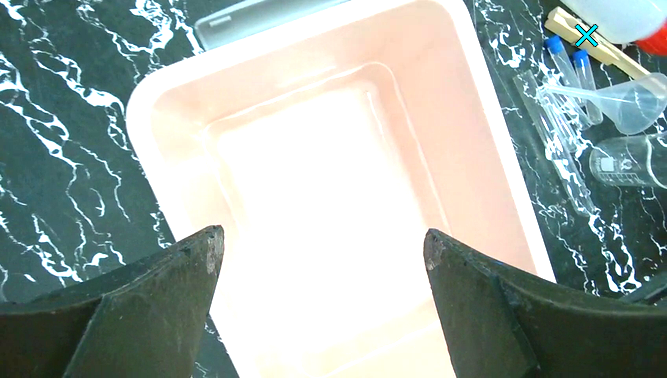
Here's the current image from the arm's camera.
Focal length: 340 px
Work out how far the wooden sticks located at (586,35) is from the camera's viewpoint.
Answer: 0.353 m.
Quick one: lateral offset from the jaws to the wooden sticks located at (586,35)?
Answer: 0.275 m right.
